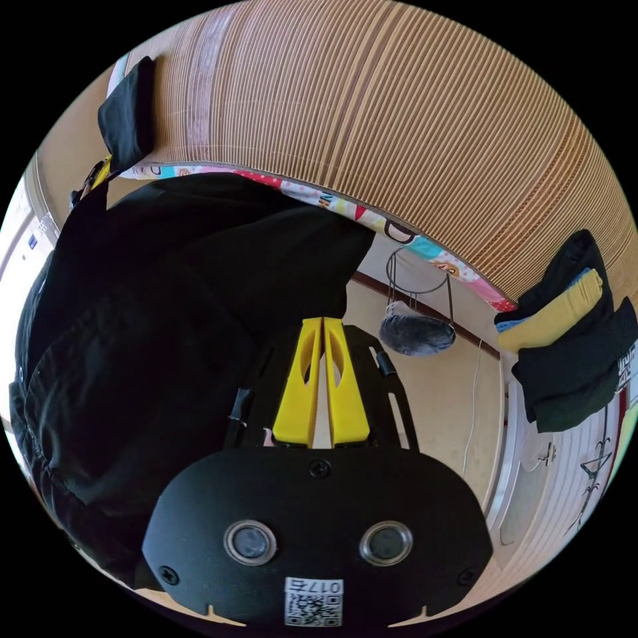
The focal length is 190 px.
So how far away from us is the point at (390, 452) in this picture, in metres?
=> around 0.05 metres
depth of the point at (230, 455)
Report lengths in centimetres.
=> around 5 centimetres
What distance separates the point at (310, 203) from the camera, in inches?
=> around 18 inches
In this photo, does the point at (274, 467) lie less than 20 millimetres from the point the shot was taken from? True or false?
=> false
